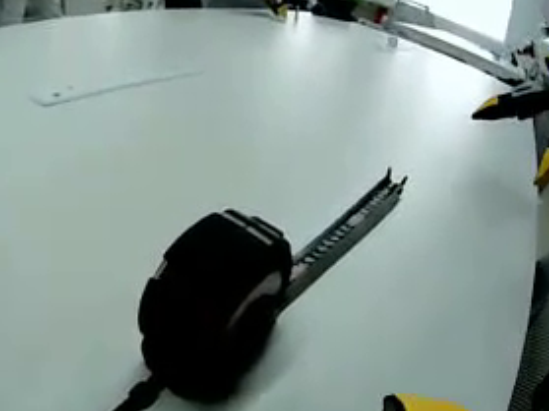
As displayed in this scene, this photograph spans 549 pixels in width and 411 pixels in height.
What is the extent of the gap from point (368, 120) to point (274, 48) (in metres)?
0.448

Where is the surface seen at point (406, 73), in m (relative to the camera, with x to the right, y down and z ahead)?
(0.399, -0.369, 1.123)

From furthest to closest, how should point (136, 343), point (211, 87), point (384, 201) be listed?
point (211, 87), point (384, 201), point (136, 343)

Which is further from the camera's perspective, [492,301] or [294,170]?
[294,170]

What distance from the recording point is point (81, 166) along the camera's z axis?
37.2 centimetres

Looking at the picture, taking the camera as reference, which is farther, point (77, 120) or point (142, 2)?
point (142, 2)

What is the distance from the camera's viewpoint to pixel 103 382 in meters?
0.200

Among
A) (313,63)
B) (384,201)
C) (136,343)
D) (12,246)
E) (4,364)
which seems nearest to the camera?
(4,364)

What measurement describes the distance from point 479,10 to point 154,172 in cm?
574.5

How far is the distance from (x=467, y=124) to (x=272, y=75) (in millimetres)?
443

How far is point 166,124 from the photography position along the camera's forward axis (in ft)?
1.605

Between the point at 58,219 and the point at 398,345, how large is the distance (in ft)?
0.923

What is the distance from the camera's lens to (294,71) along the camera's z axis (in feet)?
2.730

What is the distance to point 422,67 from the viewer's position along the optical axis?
51.63 inches

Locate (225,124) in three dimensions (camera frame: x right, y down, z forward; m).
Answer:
(-0.061, -0.104, 0.526)

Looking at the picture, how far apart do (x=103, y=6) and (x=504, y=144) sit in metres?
3.593

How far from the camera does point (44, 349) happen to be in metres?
0.204

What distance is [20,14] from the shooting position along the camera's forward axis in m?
2.373

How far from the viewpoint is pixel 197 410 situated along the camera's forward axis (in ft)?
0.677

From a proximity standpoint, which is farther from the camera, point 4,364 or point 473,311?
point 473,311

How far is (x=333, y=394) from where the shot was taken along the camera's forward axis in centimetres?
23.8

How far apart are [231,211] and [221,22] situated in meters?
1.184

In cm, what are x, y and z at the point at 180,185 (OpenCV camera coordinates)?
(-8.8, -1.9, 38.2)
